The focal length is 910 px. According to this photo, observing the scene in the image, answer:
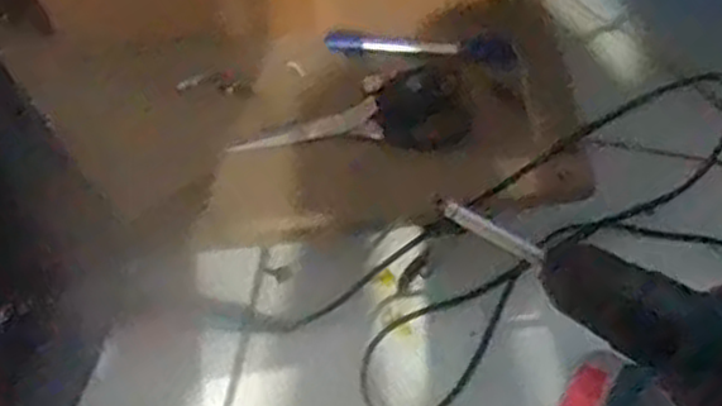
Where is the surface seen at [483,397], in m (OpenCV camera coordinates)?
(0.085, 0.134, 0.623)

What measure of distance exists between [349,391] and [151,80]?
0.251 meters

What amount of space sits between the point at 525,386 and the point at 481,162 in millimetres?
158

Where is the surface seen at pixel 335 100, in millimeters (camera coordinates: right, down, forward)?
(-17, -70, 624)

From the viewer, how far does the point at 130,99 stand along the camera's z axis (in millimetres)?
623

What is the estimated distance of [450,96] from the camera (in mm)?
618

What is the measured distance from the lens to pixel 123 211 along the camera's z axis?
2.055ft

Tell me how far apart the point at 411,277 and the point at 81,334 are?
226 mm

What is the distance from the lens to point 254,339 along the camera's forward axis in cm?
63.9

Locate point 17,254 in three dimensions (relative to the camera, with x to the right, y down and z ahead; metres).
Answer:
(-0.218, 0.033, 0.593)

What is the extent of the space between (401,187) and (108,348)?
0.219 m

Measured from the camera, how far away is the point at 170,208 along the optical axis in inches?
25.00

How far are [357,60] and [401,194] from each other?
0.328ft

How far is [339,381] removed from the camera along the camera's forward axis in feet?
2.074

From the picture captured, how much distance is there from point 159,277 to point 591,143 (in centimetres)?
35.3

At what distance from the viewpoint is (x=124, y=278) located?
62.2cm

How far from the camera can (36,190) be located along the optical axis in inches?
23.82

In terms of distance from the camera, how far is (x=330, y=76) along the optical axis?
2.057ft
